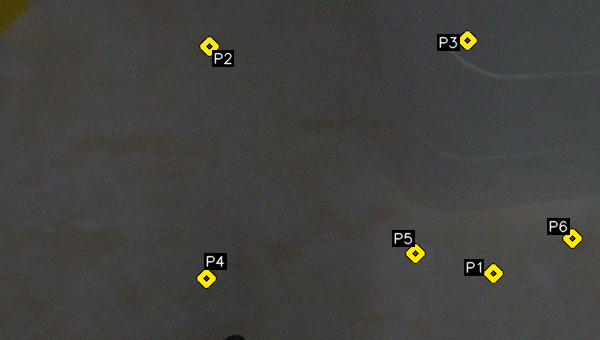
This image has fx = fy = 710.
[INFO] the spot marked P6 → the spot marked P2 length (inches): 8.8
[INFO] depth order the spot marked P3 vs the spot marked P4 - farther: spot marked P4
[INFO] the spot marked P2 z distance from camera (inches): 16.4
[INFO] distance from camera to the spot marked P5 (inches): 14.6
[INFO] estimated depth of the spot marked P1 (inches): 14.3
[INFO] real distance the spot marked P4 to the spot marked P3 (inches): 7.9
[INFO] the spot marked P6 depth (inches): 14.5
